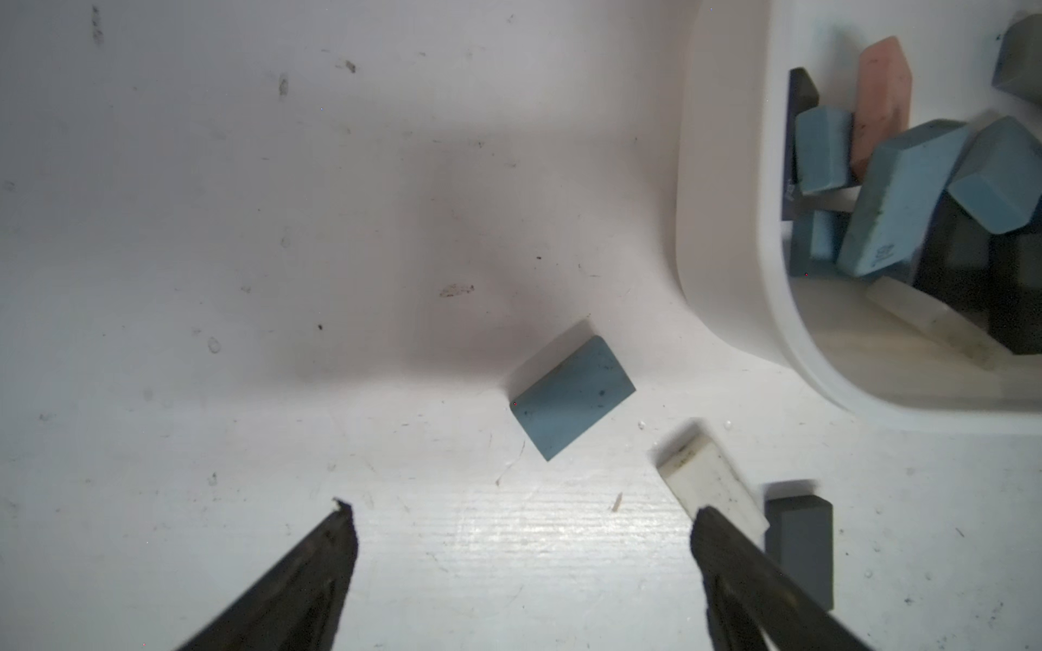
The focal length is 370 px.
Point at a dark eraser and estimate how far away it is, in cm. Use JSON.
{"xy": [798, 538], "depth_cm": 15.2}
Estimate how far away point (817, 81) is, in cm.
14.5
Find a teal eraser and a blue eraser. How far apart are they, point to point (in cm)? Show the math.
Teal eraser: pixel (826, 123), depth ≈ 12.2 cm
Blue eraser: pixel (588, 385), depth ≈ 14.0 cm
Difference in the image plane ≈ 11.4 cm
Depth difference = 14.0 − 12.2 = 1.8 cm
Straight-line distance = √(difference in the image plane² + depth difference²) = √(11.4² + 1.8²) = 11.5 cm
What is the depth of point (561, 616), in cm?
15.5
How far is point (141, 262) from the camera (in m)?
0.132
